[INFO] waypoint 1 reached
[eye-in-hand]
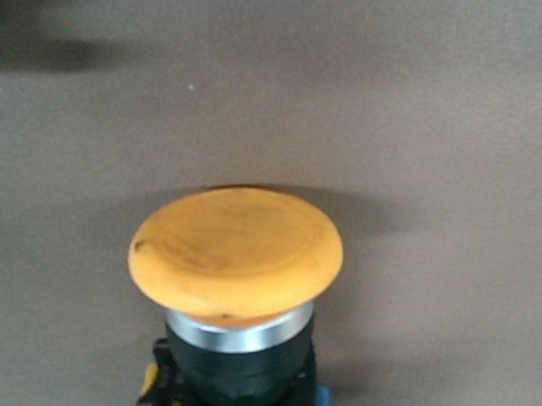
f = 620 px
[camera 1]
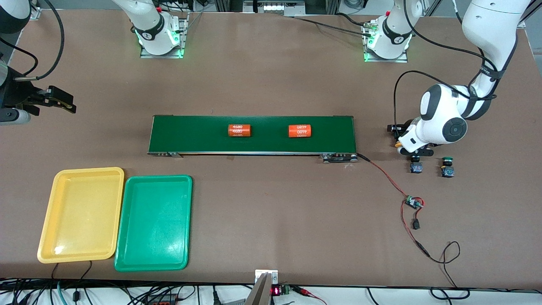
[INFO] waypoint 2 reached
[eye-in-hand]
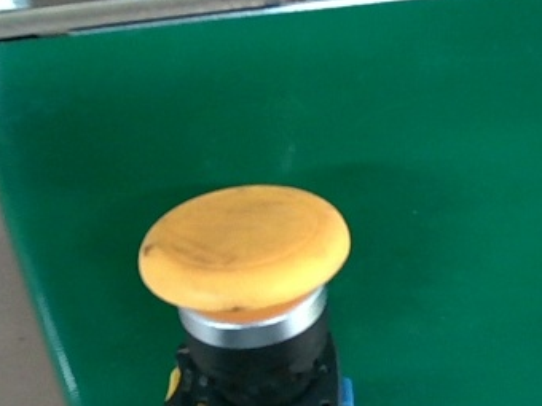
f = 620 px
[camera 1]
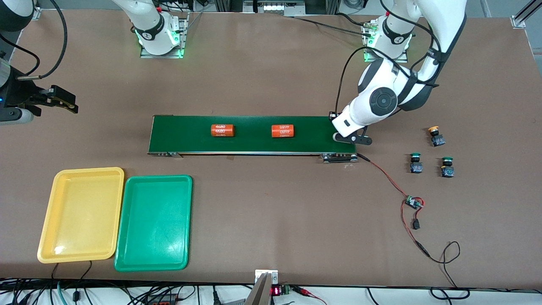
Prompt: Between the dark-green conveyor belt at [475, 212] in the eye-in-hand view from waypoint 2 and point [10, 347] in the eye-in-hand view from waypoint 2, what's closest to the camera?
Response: From the camera's viewpoint, the closer of the dark-green conveyor belt at [475, 212] in the eye-in-hand view from waypoint 2 and point [10, 347] in the eye-in-hand view from waypoint 2 is the dark-green conveyor belt at [475, 212] in the eye-in-hand view from waypoint 2.

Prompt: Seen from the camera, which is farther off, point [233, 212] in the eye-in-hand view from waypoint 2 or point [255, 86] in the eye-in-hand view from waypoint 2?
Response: Comparing how far point [233, 212] in the eye-in-hand view from waypoint 2 and point [255, 86] in the eye-in-hand view from waypoint 2 are from the camera, the farther is point [255, 86] in the eye-in-hand view from waypoint 2.

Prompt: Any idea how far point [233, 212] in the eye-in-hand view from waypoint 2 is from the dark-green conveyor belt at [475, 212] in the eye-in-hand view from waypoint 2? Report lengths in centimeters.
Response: In the real scene, point [233, 212] in the eye-in-hand view from waypoint 2 and the dark-green conveyor belt at [475, 212] in the eye-in-hand view from waypoint 2 are separated by 7.4 cm, point to point.

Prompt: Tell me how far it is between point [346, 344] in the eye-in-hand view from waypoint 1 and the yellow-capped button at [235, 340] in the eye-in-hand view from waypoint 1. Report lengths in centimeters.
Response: In the real scene, point [346, 344] in the eye-in-hand view from waypoint 1 and the yellow-capped button at [235, 340] in the eye-in-hand view from waypoint 1 are separated by 4.6 cm, point to point.

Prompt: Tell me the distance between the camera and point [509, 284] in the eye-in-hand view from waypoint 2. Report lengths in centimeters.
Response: The picture puts point [509, 284] in the eye-in-hand view from waypoint 2 at a depth of 16.6 cm.

